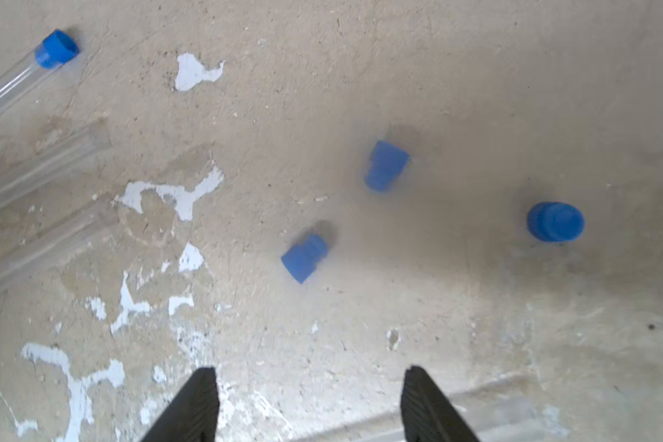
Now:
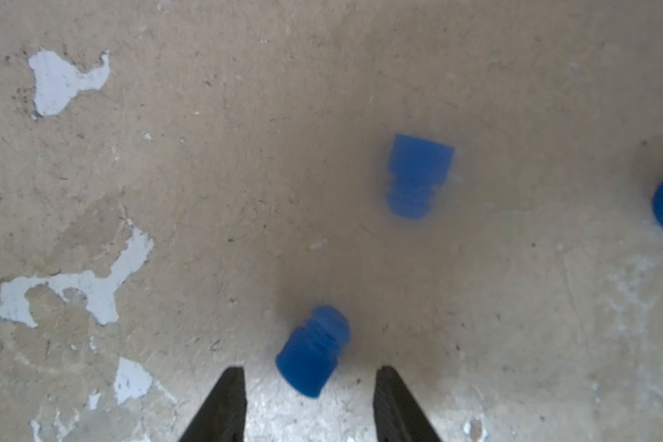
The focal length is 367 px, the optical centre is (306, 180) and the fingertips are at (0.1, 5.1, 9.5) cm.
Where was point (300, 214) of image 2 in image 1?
[314, 178]
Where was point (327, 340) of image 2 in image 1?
[314, 253]
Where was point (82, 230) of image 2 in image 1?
[184, 161]
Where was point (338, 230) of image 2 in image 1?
[334, 192]
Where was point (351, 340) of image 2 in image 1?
[328, 259]
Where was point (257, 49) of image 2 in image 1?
[309, 77]
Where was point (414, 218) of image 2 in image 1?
[380, 192]
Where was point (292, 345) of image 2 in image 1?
[293, 254]
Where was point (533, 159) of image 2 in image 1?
[459, 175]
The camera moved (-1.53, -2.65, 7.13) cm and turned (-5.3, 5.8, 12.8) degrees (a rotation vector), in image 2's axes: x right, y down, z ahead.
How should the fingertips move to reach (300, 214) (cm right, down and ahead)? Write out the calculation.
Same point in image 1: (314, 178)
Lens distortion: small
Without the rotation = (314, 178) rotated by (5.3, -5.8, -12.8) degrees = (273, 147)
Disparity in y = 147 - 214 = -67 px
Pixels from centre = 147 - 180 = -33 px
Depth = (focal length * move down - pixels from centre * move ahead) / disparity = (367 * (-2.65) - (-33) * 7.13) / (-67) = (-972.55 - (-235.29)) / (-67) = -737.26 / (-67) = 11.0 cm
Right of the camera = (x - centre x) * depth / focal length = (300 - 306) * 11.0 / 367 = -0.2 cm
Down from the camera = (y - centre y) * depth / focal length = (214 - 180) * 11.0 / 367 = 1.0 cm
Offset = (right, down, depth) - fingertips = (-0.2, 1.0, 11.0) - (0.1, 5.1, 9.5) = (-0.3, -4.1, 1.5) cm
Between the fingers? no
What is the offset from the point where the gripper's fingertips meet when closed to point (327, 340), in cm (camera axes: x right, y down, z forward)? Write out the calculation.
Same point in image 1: (314, 253)
Lens distortion: small
Without the rotation = (314, 253) rotated by (5.3, -5.8, -12.8) degrees = (289, 219)
Disparity in y = 219 - 340 = -121 px
Pixels from centre = 219 - 180 = 39 px
Depth = (focal length * move down - pixels from centre * move ahead) / disparity = (367 * (-2.65) - 39 * 7.13) / (-121) = (-972.55 - 278.07) / (-121) = -1250.62 / (-121) = 10.3 cm
Right of the camera: about 0.6 cm
Down from the camera: about 4.2 cm
Offset = (right, down, depth) - fingertips = (0.6, 4.2, 10.3) - (0.1, 5.1, 9.5) = (0.5, -0.9, 0.8) cm
Between the fingers? maybe
